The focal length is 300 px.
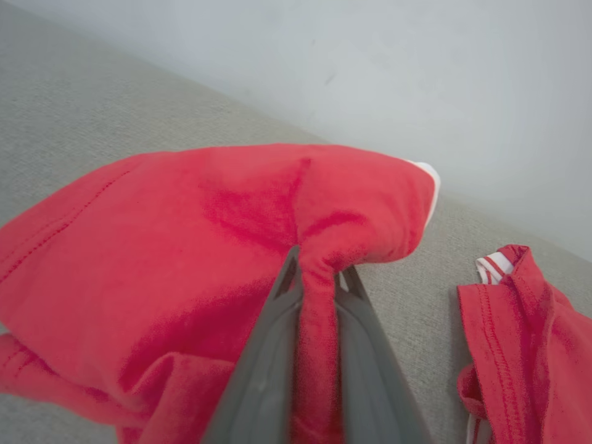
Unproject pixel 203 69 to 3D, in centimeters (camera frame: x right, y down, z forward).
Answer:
(-14.0, -23.2, 49.5)

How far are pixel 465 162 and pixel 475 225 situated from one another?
0.631ft

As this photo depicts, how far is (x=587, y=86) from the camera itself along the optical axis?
292 millimetres

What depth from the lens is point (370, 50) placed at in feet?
1.227

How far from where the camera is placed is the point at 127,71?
0.319 m

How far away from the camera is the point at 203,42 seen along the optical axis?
0.466 m

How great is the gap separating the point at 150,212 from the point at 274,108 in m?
0.373

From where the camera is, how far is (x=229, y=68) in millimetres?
474

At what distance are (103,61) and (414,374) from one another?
1.274 ft

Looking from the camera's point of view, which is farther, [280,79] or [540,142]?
[280,79]

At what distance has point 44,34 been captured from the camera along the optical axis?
0.349 metres

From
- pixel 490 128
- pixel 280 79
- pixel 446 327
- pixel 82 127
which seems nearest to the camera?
pixel 446 327

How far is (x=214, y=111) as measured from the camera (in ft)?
0.975

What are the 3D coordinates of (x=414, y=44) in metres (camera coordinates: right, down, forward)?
(0.136, -0.205, 0.349)

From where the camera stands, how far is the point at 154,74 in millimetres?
326

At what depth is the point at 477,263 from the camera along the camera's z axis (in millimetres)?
213

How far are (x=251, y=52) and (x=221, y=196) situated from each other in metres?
0.372

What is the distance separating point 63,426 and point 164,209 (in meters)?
0.100

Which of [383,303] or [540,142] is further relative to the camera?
[540,142]

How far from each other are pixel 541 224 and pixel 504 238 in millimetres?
238

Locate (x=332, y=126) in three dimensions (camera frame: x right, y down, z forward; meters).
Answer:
(0.055, -0.142, 0.457)

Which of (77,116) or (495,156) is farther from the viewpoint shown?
(495,156)

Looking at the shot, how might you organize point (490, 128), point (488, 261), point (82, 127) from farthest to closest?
point (490, 128) → point (82, 127) → point (488, 261)
